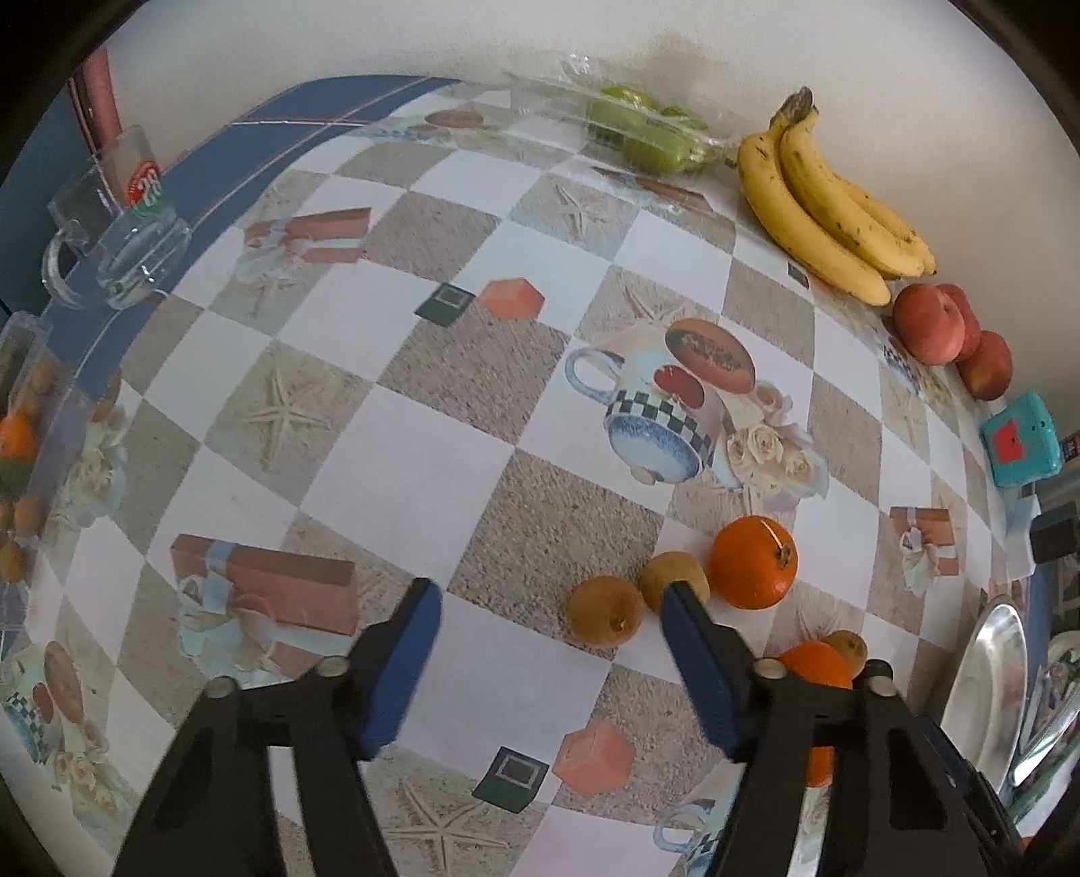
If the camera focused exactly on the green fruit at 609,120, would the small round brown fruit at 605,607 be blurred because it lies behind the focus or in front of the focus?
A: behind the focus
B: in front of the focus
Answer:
B
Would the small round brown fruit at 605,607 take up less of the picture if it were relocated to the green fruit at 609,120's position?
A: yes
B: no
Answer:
A
